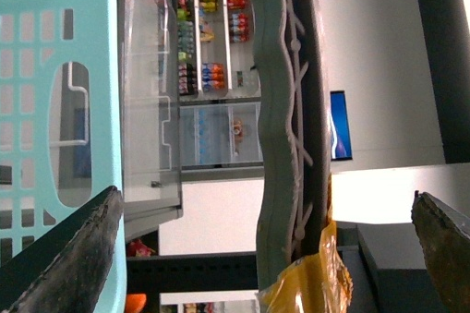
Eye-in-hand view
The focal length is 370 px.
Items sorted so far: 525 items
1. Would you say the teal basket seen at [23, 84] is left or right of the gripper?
Left.
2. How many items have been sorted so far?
So far, 525 items have been sorted.
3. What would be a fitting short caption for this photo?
Gripper view of cluttered shelving
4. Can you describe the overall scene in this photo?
Two dark gripper fingers reach in from the lower corners, with a pale teal perforated basket on the left and a long greenish item with an orange-yellow end near the middle. Behind them are pale shelves or storage units, with small colourful items near the top. The view appears to be turned on its side.
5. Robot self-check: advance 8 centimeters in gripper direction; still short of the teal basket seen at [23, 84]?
Yes.
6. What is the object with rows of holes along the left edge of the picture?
It is a pale teal plastic basket.
